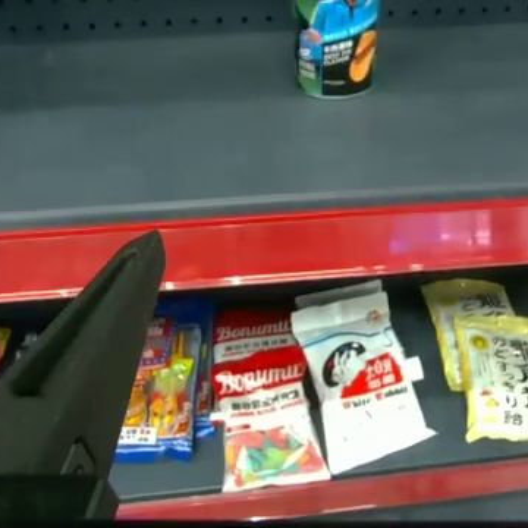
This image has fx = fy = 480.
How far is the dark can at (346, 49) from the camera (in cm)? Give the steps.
Physical size ~ 6.1 cm
Edges: (295, 49), (376, 49)
Apparent size = 376 - 295 = 81 px
Depth = focal length * physical size / apparent size = 480 * 6.1 / 81 = 36.1 cm
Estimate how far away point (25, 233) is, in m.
0.262
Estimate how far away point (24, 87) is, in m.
0.402
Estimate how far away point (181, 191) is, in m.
0.283
